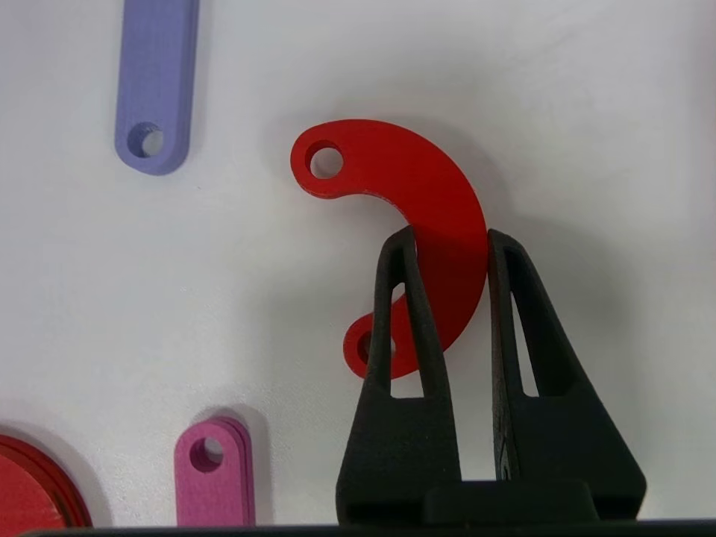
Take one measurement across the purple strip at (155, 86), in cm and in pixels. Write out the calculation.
Actual size ≈ 2.0 cm
Endpoints: (118, 83), (193, 89)
Apparent size = √((193 - 118)² + (89 - 83)²) = 75 px
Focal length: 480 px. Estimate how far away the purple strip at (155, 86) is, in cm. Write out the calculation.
Distance = focal length · actual size / apparent size = 480 · 2.0 / 75 = 12.8 cm
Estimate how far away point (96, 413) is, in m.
0.13
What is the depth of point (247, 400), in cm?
13.1
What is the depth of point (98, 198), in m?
0.14
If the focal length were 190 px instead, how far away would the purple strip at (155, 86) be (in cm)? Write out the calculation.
Distance = focal length · actual size / apparent size = 190 · 2.0 / 75 = 5.1 cm
